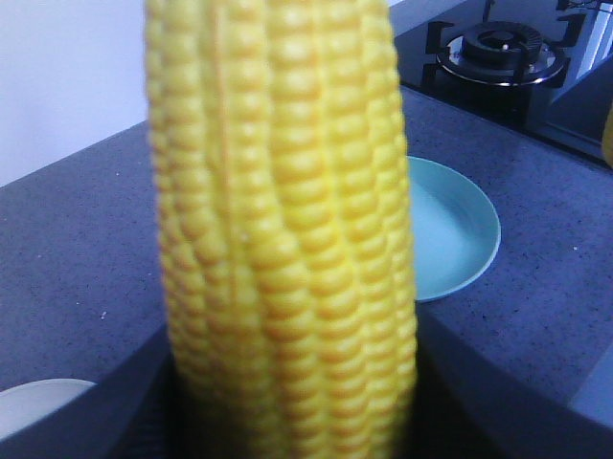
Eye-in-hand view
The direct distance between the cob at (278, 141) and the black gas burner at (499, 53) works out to 73.9 cm.
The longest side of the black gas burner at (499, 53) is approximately 18.6 cm.
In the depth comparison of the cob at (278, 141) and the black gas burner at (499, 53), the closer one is the cob.
